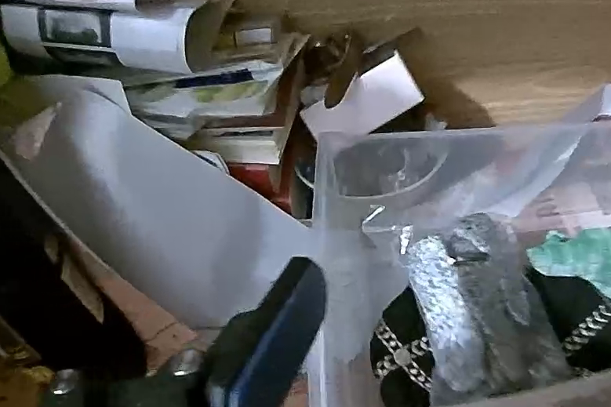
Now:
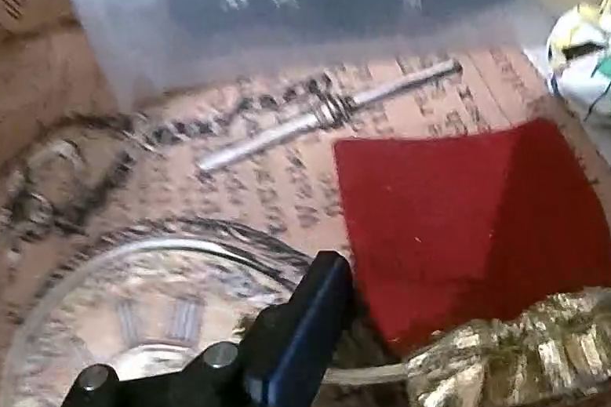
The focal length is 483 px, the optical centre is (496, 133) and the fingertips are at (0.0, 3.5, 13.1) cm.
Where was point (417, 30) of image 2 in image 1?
[596, 403]
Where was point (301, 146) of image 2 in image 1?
out of view
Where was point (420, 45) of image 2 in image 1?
out of view
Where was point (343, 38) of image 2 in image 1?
out of view
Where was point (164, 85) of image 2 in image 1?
out of view
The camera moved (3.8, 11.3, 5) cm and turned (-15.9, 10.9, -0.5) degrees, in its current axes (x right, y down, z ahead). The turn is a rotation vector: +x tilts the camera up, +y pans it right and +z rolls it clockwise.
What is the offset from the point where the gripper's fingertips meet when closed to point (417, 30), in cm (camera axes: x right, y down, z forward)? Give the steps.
In image 1: (596, 403)
Lens distortion: too large to triangulate
Depth by eye ≈ 17.8 cm
Right of the camera = (x - centre x) × depth / focal length = (417 - 496) × 17.8 / 483 = -2.9 cm
Down from the camera = (y - centre y) × depth / focal length = (30 - 133) × 17.8 / 483 = -3.8 cm
From the fingertips = (right, down, depth) - fingertips = (-2.9, -3.8, 17.8) - (0.0, 3.5, 13.1) = (-2.9, -7.3, 4.7) cm
Would the fingertips close on that exact spot? no
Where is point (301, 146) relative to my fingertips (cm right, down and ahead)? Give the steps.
In image 1: out of view, so can't triangulate
Depth by eye ≈ 15.3 cm
Right of the camera ≈ -6.6 cm
Down from the camera ≈ 0.4 cm
From the fingertips = (right, down, depth) - fingertips = (-6.6, 0.4, 15.3) - (0.0, 3.5, 13.1) = (-6.6, -3.1, 2.2) cm
Would the fingertips close on that exact spot? no
